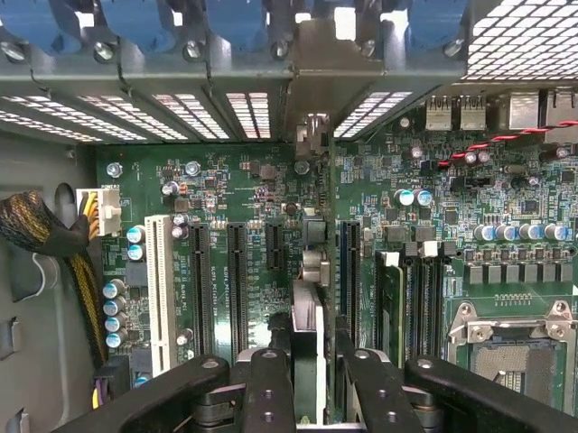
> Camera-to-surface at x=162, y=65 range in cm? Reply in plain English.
It's about 8.3 cm away.
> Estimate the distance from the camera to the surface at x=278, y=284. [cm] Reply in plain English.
19.7 cm.
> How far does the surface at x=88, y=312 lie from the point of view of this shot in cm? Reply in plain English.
About 18.4 cm.
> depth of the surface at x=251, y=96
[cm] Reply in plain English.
The depth is 10.2 cm.
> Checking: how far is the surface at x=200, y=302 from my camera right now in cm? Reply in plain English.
Estimated at 19.4 cm.
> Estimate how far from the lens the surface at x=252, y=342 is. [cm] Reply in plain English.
The depth is 19.8 cm.
